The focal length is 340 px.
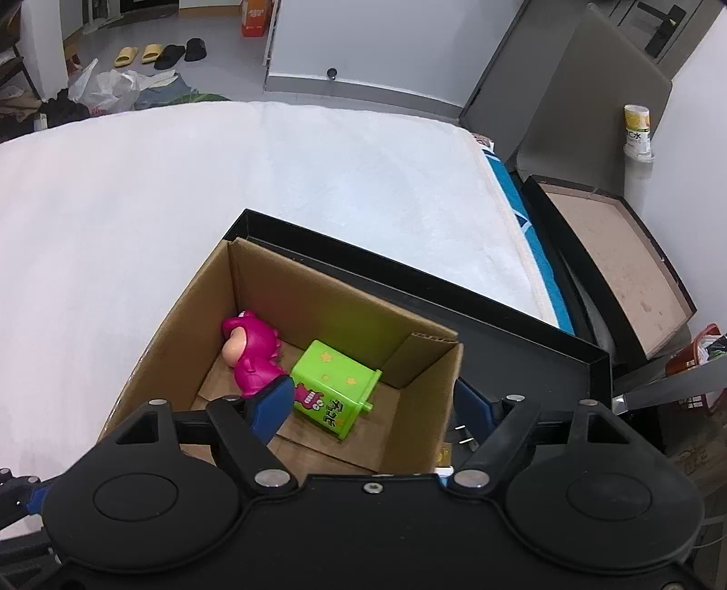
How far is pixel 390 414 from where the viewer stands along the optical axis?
0.827 ft

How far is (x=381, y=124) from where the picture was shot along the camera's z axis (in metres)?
0.459

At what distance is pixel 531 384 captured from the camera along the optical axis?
1.025 ft

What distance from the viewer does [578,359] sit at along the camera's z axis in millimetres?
342

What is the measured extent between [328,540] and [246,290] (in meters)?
0.198

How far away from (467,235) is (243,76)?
1.439 metres

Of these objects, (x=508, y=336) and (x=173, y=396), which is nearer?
(x=173, y=396)

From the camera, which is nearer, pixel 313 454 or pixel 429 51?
pixel 313 454

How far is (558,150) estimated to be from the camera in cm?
58.7

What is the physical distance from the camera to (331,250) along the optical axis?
1.004ft

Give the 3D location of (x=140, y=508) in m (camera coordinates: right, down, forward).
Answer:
(-0.040, 0.036, 0.040)

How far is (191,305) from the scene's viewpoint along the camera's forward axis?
0.173 m

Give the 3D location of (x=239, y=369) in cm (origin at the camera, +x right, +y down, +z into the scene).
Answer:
(-9.0, 4.5, 21.2)

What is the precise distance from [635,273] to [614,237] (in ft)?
0.300

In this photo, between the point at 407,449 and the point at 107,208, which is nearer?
the point at 407,449

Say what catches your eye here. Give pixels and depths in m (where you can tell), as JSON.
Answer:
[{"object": "open cardboard box", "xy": [318, 299], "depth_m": 0.204}, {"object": "red basket", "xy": [691, 363]}, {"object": "green printed box", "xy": [336, 386], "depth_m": 0.207}, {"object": "black tray", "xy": [523, 354], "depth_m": 0.326}, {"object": "yellow-labelled bottle", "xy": [636, 131], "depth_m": 0.513}]

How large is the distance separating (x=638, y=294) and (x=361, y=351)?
0.569 meters

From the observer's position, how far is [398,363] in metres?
0.232
